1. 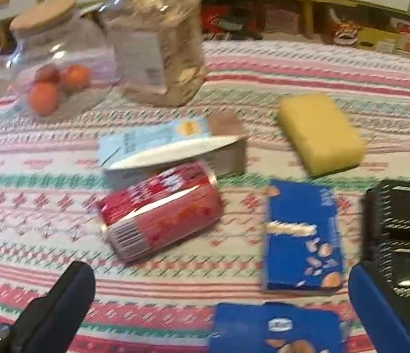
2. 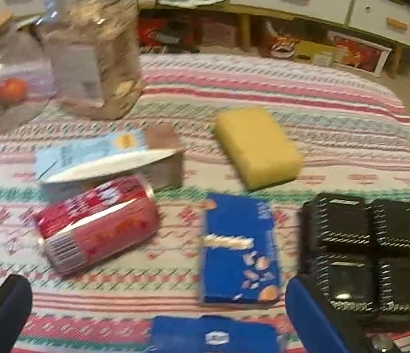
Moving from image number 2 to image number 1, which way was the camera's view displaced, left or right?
Left
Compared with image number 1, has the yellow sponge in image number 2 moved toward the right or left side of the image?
Left
